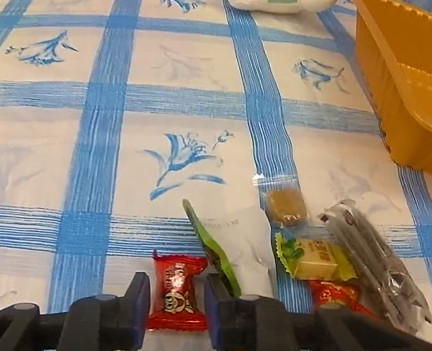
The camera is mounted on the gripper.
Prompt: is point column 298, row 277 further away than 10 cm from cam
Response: Yes

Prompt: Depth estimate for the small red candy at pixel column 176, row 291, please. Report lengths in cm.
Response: Around 17 cm

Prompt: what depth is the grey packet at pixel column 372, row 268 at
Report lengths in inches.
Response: Around 7 in

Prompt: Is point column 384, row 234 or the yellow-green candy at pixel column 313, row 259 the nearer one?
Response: The yellow-green candy at pixel column 313, row 259

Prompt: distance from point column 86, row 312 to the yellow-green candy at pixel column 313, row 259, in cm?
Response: Around 13 cm

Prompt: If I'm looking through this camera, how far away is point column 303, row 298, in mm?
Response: Around 192 mm

